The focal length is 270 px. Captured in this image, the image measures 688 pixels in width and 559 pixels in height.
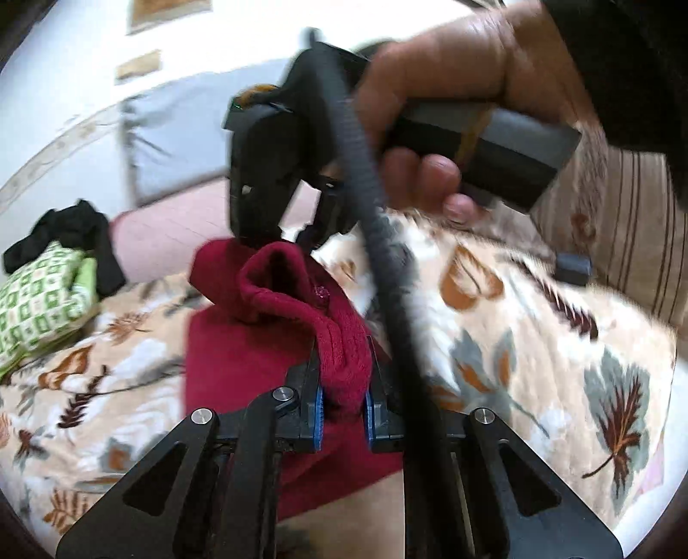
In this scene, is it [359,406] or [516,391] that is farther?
[516,391]

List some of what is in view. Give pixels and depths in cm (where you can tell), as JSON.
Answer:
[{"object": "black garment", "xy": [73, 236]}, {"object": "leaf-patterned blanket", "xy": [537, 327], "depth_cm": 25.0}, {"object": "green-and-white patterned cloth", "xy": [38, 296]}, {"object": "dark red knit garment", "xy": [241, 357]}, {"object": "pink sheet", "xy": [172, 228], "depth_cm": 49.2}, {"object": "black cable", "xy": [370, 206]}]

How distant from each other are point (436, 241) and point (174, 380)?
0.516 m

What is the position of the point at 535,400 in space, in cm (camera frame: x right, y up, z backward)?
(17.6, -10.6, -17.4)

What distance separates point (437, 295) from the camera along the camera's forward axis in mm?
354

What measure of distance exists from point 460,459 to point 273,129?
158mm

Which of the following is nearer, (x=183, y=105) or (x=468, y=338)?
(x=468, y=338)

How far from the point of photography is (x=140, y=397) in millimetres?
239

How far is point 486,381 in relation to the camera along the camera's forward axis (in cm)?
21.2

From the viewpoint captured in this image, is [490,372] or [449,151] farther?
[490,372]

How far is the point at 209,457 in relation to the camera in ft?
0.177

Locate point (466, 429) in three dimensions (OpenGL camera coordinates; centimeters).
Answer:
(3.8, -4.5, -6.5)

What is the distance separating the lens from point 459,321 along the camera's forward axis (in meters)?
0.295

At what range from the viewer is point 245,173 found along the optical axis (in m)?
0.126

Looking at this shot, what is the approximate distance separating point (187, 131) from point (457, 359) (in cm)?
76.5

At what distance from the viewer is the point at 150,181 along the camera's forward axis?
1.700 ft

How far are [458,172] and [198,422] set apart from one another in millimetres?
126

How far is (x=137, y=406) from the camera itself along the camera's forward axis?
0.227 meters
